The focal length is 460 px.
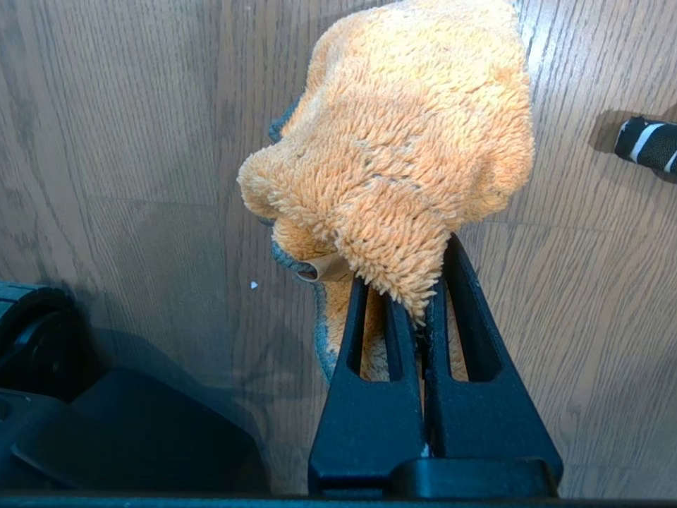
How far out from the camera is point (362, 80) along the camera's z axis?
5.13 inches

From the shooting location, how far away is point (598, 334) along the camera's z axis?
45.2 cm

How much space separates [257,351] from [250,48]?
0.957 feet

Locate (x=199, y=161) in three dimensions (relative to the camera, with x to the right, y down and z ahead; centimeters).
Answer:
(-12.3, -8.3, 41.3)

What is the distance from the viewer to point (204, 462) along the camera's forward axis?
0.444m

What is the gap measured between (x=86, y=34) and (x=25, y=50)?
0.055 metres

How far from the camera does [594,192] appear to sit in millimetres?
392

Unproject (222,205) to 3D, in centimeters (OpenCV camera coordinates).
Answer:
(-10.6, -4.5, 42.7)

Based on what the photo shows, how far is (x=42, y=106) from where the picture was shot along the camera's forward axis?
0.405 meters

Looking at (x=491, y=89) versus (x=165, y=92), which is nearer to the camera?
(x=491, y=89)

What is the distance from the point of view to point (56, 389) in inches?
17.73

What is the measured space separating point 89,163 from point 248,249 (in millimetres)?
158

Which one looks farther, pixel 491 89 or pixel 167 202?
pixel 167 202

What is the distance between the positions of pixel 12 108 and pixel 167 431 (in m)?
0.316

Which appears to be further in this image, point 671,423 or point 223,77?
point 671,423

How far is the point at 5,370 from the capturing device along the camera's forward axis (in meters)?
0.379

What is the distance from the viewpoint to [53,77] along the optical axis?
39.4 centimetres

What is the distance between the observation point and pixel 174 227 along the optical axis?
1.442 feet

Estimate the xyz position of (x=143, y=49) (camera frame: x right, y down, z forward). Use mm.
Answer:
(-157, -166, 378)

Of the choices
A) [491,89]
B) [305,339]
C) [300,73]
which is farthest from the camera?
[305,339]

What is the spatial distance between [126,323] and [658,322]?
21.72 inches

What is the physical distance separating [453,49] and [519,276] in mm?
342

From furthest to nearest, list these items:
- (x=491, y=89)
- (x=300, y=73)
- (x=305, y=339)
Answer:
1. (x=305, y=339)
2. (x=300, y=73)
3. (x=491, y=89)
